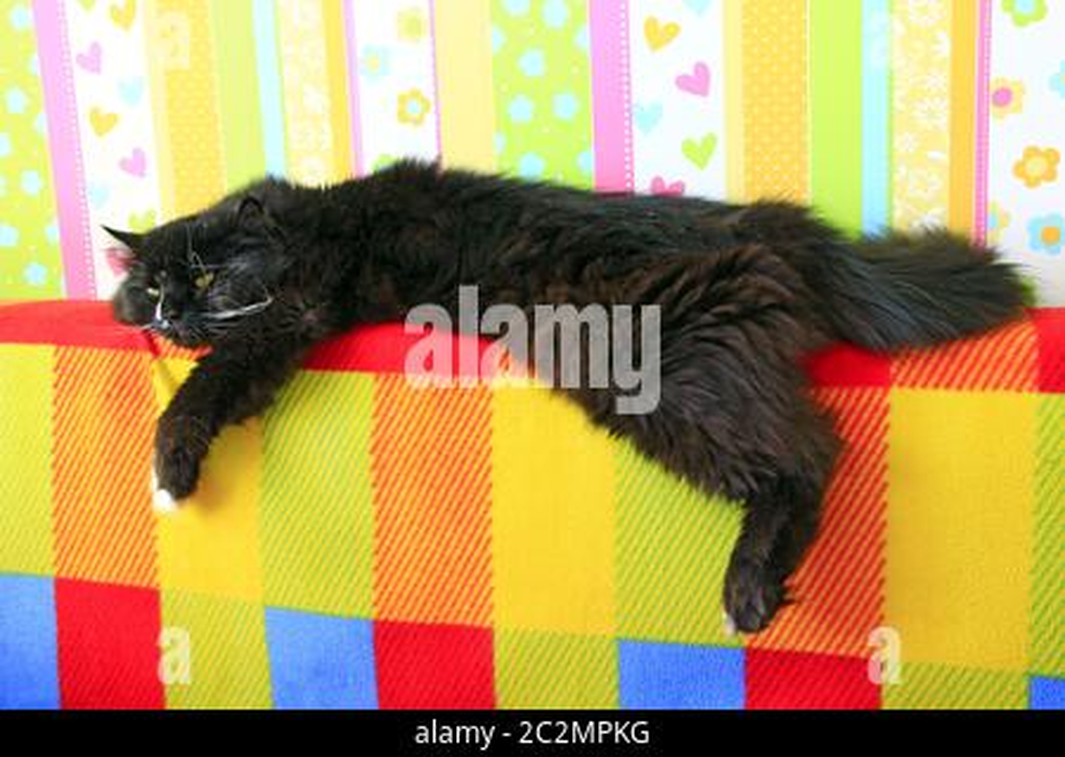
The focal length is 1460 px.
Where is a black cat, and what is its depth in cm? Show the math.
Location: (562, 256)
Opposite edges: (128, 277), (1016, 313)
Apparent size = √((1016 - 128)² + (313 - 277)²) = 889 px
Actual size ≈ 70.0 cm
Depth = focal length × actual size / apparent size = 1460 × 70.0 / 889 = 115.0 cm
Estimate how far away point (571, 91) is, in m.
1.323
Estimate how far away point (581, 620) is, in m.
1.104
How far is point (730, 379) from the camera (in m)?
1.064
